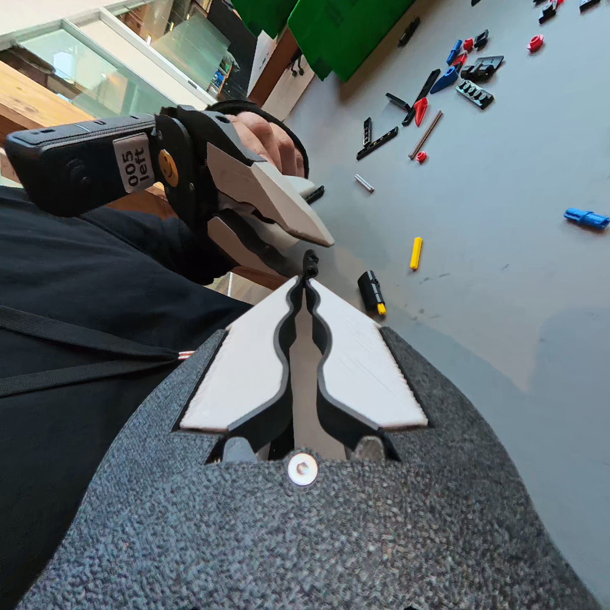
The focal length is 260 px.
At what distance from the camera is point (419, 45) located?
0.855 ft

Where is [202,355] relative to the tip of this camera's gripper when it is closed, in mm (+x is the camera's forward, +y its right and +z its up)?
(-69, -33, -30)

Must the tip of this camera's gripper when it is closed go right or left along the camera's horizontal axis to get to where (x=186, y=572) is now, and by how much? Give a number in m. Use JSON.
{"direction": "left", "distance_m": 0.018}

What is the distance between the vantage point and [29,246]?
0.764ft

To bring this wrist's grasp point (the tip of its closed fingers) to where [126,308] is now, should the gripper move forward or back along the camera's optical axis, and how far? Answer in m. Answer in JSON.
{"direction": "forward", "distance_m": 0.086}

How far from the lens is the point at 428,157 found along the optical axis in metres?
0.20

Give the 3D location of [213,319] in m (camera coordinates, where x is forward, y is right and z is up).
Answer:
(0.280, -0.101, -0.015)

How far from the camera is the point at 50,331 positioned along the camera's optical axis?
197 mm

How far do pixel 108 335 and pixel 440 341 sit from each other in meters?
0.25

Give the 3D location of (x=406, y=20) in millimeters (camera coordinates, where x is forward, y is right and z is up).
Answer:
(298, 118, 330)

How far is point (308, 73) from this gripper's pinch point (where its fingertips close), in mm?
590

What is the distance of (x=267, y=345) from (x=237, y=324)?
0.059 feet

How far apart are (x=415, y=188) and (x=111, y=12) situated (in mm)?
5919

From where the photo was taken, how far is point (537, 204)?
13.2 cm

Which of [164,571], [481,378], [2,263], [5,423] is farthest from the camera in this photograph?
[2,263]

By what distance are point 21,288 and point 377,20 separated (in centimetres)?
47.3

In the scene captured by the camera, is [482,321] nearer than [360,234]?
Yes

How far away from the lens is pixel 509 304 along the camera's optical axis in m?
0.13

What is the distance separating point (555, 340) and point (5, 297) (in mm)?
353

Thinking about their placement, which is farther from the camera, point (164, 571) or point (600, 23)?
point (600, 23)

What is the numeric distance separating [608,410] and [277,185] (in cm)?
17.3

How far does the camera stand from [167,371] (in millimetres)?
222

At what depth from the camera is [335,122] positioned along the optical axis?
356 mm

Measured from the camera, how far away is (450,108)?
7.91 inches

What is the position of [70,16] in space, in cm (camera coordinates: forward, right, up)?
(291.0, -266.8, 327.8)

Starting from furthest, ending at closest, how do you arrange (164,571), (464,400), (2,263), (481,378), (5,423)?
(2,263) > (5,423) > (481,378) > (464,400) > (164,571)

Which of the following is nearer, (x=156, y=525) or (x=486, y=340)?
(x=156, y=525)
